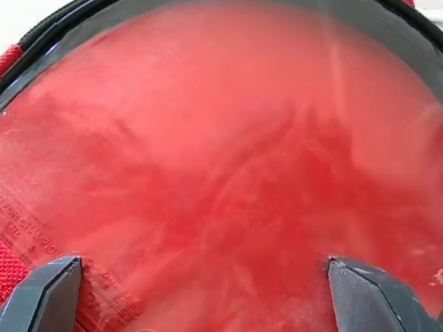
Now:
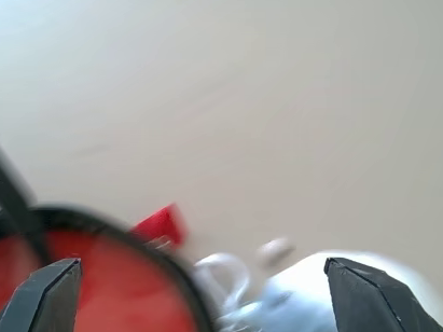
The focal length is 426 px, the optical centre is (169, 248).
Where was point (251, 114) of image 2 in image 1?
out of view
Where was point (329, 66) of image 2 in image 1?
out of view
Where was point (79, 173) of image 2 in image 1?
out of view
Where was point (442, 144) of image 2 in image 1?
out of view
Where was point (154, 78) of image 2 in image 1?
out of view
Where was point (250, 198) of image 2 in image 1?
out of view
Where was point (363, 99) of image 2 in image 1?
out of view
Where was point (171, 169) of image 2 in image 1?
out of view
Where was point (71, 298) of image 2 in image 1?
on the gripper
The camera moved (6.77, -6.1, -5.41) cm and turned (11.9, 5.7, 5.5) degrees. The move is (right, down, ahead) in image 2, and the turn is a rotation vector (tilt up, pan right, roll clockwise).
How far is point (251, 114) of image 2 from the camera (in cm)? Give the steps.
Match in image 1: out of view, so can't triangulate
Depth ≈ 29.5 cm
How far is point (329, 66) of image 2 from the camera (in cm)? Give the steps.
Match in image 1: out of view, so can't triangulate
Depth ≈ 32.4 cm
